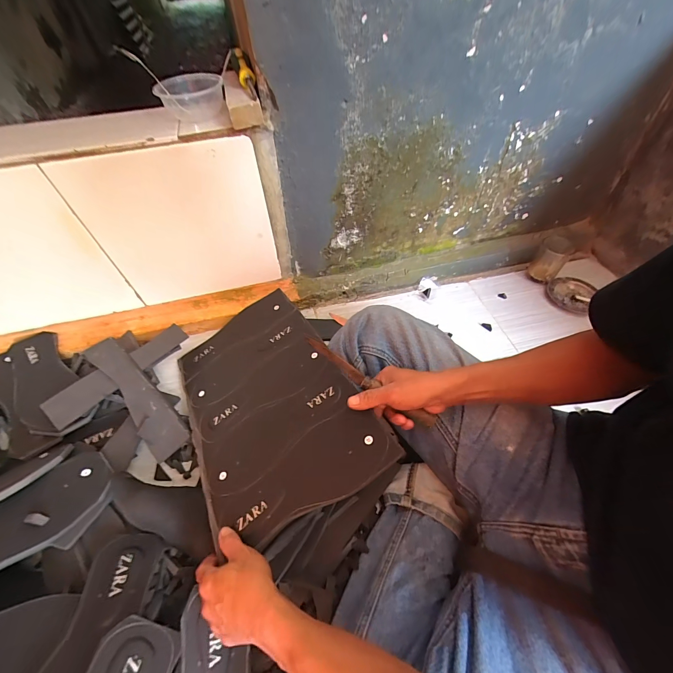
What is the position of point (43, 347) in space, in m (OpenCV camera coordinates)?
(-0.595, 0.022, 0.634)

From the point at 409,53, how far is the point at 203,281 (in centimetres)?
53.5

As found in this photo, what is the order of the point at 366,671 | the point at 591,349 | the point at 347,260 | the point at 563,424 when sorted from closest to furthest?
the point at 366,671 < the point at 591,349 < the point at 563,424 < the point at 347,260

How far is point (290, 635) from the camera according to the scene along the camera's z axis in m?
0.273

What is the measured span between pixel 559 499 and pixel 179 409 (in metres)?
0.579

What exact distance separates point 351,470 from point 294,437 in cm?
9.8

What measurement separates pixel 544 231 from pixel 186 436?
95.6 centimetres

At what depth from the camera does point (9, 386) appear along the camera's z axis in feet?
1.882

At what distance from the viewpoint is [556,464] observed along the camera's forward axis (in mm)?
371

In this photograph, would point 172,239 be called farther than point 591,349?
Yes

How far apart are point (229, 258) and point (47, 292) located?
354 millimetres

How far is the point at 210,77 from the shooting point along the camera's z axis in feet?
1.581

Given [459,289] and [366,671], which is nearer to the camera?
[366,671]

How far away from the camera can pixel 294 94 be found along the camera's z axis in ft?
1.539

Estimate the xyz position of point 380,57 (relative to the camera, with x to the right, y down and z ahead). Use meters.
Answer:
(0.064, -0.407, 0.456)

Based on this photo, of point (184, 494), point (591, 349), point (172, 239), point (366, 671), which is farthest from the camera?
point (172, 239)

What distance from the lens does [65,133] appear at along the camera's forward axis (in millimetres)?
506

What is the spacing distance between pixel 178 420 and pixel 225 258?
1.061 feet

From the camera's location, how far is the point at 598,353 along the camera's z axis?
0.363m

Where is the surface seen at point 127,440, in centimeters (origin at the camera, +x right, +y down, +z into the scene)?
(-34.3, 17.1, 51.2)

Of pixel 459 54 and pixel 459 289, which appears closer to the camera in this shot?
pixel 459 54

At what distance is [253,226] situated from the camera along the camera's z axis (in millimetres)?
593

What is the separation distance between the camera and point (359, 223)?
0.667 metres
